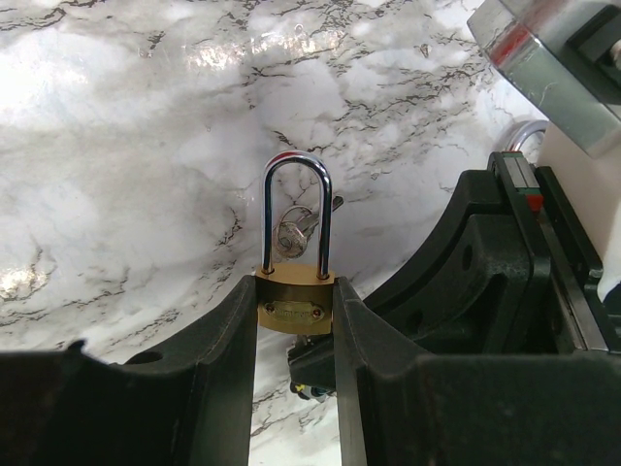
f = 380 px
Estimate how far from the lens pixel (13, 182) is. A rough figure will do. Spell it out.
Answer: Fourteen centimetres.
Compared to pixel (462, 445), how much farther from the lens is pixel (227, 322)? A rough figure will do. Spell it out.
Answer: Seven centimetres.
Tell me the distance from the camera to pixel (27, 258). A rough figure will do. Spell it out.
Answer: Fifteen centimetres.
Tell me: pixel (523, 219) or pixel (213, 67), which is nearer the camera?
Answer: Pixel (523, 219).
What's the distance from my viewpoint to pixel (293, 60)? A rough figure will do. Spell it out.
Answer: Seventeen centimetres.
What is the distance between pixel (27, 258) and pixel (462, 445), measured point to point? A rough figure will do. Spell it out.
Answer: Seventeen centimetres.
